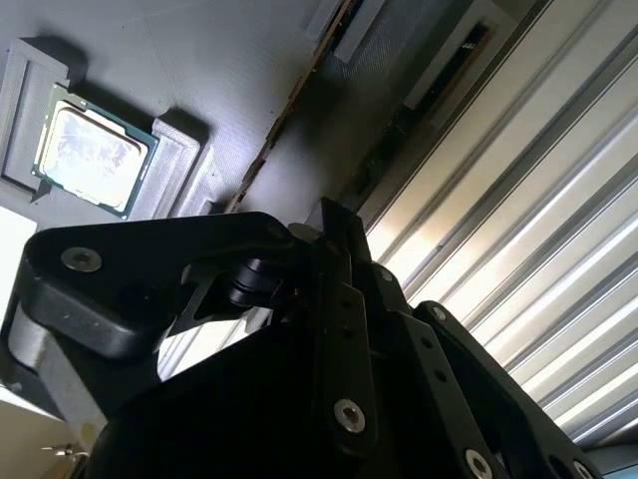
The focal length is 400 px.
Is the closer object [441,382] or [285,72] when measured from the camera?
[441,382]

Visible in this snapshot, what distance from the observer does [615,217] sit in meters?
0.173

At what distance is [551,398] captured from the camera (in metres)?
0.229

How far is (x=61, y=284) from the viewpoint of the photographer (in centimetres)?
6.5

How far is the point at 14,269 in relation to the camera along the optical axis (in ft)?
0.609

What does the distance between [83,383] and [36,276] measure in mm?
19

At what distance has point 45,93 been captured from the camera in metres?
0.131

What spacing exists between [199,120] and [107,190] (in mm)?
43

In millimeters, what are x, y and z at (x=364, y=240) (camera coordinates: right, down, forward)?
(15, 1, 129)

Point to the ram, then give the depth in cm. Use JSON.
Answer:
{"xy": [290, 111], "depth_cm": 14.2}

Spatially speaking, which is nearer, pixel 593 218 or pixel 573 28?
pixel 573 28

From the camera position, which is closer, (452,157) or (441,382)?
(441,382)

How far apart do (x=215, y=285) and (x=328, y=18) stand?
0.300ft

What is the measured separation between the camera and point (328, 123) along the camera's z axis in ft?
0.475

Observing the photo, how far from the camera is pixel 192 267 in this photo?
0.087 m

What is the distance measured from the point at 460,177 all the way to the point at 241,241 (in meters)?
0.106

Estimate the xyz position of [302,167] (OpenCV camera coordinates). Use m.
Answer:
(-0.006, -0.028, 0.152)

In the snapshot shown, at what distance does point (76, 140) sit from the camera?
0.136 meters
